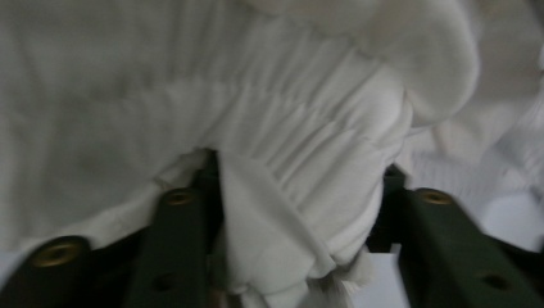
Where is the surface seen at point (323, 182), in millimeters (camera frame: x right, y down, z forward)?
(14, 8, 78)

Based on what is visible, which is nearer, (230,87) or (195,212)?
(195,212)

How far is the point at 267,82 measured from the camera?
3.57 inches

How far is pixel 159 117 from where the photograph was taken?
3.68 inches

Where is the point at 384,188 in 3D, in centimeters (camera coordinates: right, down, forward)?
(3.2, 1.0, 8.0)

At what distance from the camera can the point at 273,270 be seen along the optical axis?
71 millimetres

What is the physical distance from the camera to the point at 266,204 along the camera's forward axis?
76 millimetres

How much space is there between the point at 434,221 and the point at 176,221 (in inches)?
2.26

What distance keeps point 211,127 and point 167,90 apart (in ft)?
0.064

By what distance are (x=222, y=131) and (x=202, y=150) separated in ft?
0.033

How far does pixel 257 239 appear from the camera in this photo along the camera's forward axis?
7.2 cm

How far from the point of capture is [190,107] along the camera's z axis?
92mm

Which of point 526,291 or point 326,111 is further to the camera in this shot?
point 326,111

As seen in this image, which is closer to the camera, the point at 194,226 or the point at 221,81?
the point at 194,226

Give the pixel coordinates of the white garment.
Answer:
(302,154)

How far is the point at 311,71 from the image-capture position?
3.50 inches

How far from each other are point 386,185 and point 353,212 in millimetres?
14

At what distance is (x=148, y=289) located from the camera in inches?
1.79
